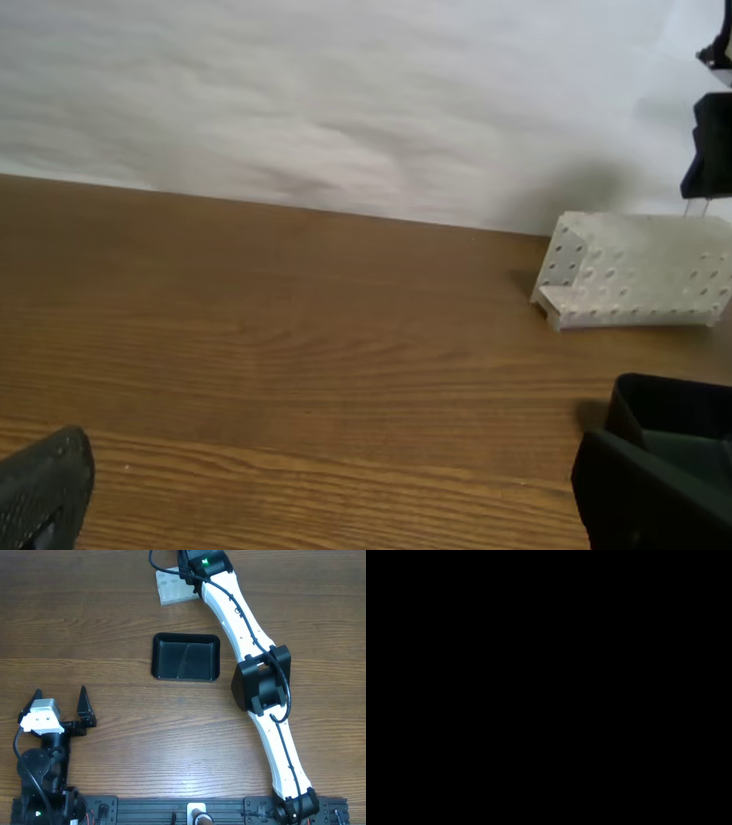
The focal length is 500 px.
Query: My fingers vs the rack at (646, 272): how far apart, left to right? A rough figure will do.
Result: Seen from the wrist camera, the rack at (646, 272) is offset from the fingertips by 260 millimetres right.
